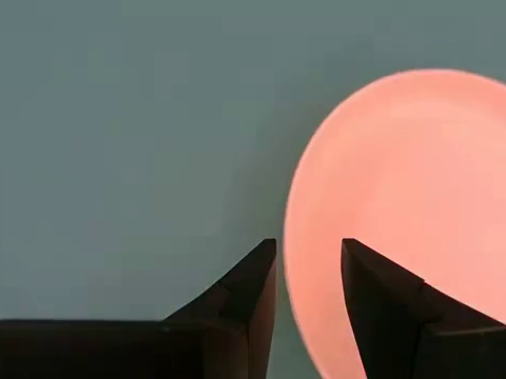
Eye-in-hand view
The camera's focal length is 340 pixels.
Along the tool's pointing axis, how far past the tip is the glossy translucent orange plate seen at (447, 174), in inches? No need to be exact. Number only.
3

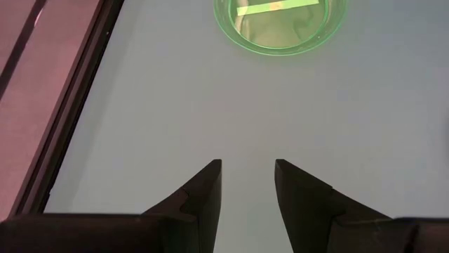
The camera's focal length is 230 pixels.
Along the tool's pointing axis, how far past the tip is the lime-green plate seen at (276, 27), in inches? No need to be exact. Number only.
8

